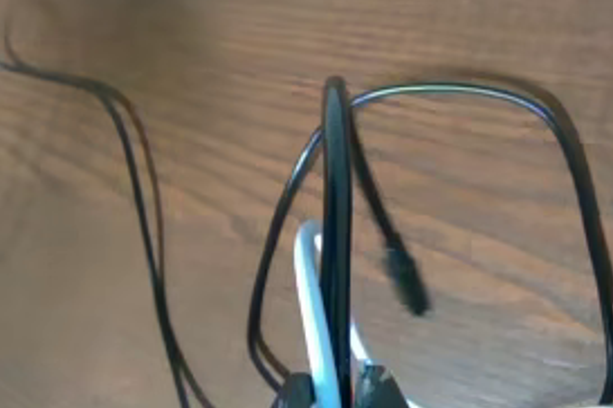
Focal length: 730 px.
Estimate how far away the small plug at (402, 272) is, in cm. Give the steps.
Actual size ≈ 3.6 cm
Endpoints: (389, 245), (423, 313)
Size in pixels = √((423 - 389)² + (313 - 245)²) = 76 px
Depth = focal length × actual size / size in pixels = 730 × 3.6 / 76 = 34.6 cm
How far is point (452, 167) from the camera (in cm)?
34.0
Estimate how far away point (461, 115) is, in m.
0.34
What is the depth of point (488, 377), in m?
0.31
